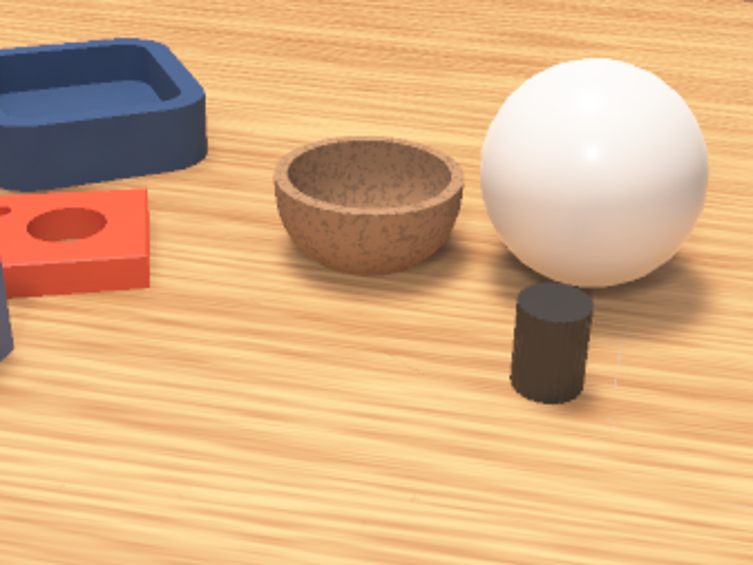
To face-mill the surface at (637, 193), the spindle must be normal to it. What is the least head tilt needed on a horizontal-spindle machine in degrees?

About 14°.

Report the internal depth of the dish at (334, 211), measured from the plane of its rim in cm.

About 2 cm.

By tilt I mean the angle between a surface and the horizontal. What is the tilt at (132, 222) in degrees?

About 1°.

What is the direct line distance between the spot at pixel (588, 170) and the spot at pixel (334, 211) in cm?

About 7 cm.

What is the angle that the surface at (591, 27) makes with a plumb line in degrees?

About 90°.

